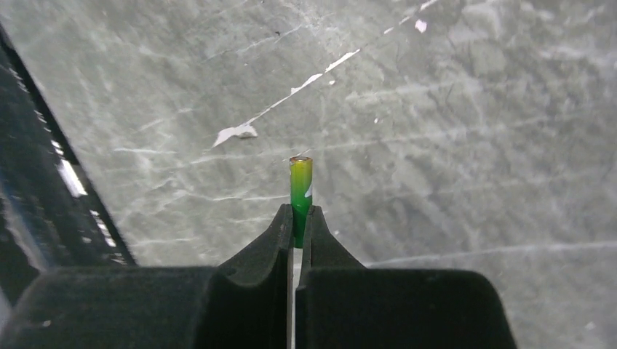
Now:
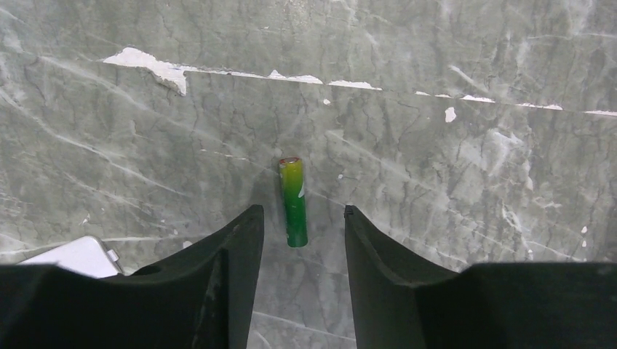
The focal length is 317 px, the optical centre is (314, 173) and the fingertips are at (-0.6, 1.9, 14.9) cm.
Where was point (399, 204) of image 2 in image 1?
[437, 110]
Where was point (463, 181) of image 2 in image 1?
[476, 58]
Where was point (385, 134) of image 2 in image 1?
[384, 72]
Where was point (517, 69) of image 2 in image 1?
out of view
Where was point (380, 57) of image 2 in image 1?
[344, 32]
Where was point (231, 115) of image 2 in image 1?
[286, 130]
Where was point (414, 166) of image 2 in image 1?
[424, 77]
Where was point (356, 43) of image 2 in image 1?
[324, 38]
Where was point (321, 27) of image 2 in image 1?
[300, 46]
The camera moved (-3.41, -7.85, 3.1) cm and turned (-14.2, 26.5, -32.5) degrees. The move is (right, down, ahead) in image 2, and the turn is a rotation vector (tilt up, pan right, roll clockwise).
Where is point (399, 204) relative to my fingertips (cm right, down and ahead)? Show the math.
Match in image 1: (437, 110)
Lens distortion: small
Corrected for the turn = (437, 110) rotated by (14.2, -26.5, 32.5) degrees = (330, 71)
Disparity in y = 71 - 204 = -133 px
Pixels from centre = 71 - 173 = -102 px
Depth = (focal length * move down - pixels from centre * move ahead) / disparity = (317 * (-7.85) - (-102) * 3.1) / (-133) = (-2488.45 - (-316.2)) / (-133) = -2172.25 / (-133) = 16.3 cm
Right of the camera = (x - centre x) * depth / focal length = (399 - 314) * 16.3 / 317 = 4.4 cm
Down from the camera = (y - centre y) * depth / focal length = (204 - 173) * 16.3 / 317 = 1.6 cm
Offset = (right, down, depth) - fingertips = (4.4, 1.6, 16.3) - (-0.6, 1.9, 14.9) = (5.0, -0.3, 1.4) cm
Between the fingers? maybe
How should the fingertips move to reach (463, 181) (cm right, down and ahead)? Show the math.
Match in image 1: (476, 58)
Lens distortion: small
Corrected for the turn = (476, 58) rotated by (14.2, -26.5, 32.5) degrees = (383, 52)
Disparity in y = 52 - 181 = -129 px
Pixels from centre = 52 - 173 = -121 px
Depth = (focal length * move down - pixels from centre * move ahead) / disparity = (317 * (-7.85) - (-121) * 3.1) / (-129) = (-2488.45 - (-375.1)) / (-129) = -2113.35 / (-129) = 16.4 cm
Right of the camera = (x - centre x) * depth / focal length = (463 - 314) * 16.4 / 317 = 7.7 cm
Down from the camera = (y - centre y) * depth / focal length = (181 - 173) * 16.4 / 317 = 0.4 cm
Offset = (right, down, depth) - fingertips = (7.7, 0.4, 16.4) - (-0.6, 1.9, 14.9) = (8.3, -1.5, 1.5) cm
Between the fingers? no
